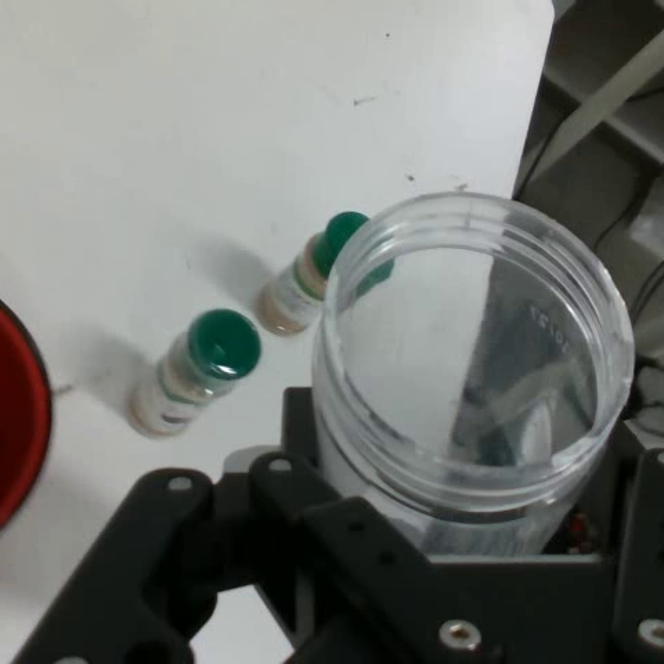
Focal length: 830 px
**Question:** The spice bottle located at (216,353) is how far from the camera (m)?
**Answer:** 0.389

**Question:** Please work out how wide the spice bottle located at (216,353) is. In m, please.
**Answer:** 0.033

